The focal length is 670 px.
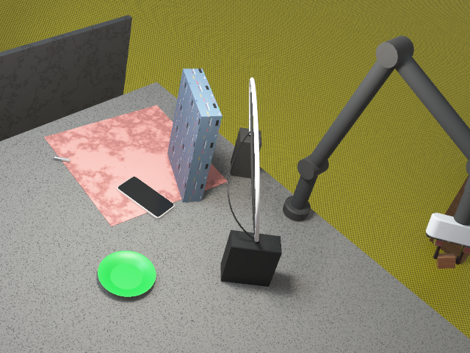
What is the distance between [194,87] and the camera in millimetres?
1782

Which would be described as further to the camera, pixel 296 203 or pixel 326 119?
pixel 326 119

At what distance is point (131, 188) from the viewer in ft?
6.212

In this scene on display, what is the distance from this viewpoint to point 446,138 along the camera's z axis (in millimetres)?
3849

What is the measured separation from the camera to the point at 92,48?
2.233 meters

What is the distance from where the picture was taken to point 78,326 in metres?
1.554

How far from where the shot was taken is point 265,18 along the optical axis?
14.521 ft

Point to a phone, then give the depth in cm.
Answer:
(145, 197), 188.0 cm

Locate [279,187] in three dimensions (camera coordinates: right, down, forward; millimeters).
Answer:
(134, 32, 2040)

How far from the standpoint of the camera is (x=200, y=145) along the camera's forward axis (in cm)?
176.9

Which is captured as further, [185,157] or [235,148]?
[235,148]

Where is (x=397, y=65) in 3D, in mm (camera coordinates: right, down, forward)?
(364, -249, 1511)

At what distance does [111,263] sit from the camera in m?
1.691

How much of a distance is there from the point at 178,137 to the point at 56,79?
1.789ft

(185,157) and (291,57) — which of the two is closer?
(185,157)

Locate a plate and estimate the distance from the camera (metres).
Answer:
(126, 273), 1.684 metres

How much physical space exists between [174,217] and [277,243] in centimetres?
33.3

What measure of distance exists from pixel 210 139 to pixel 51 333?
0.620m

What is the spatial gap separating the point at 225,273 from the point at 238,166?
0.405 metres
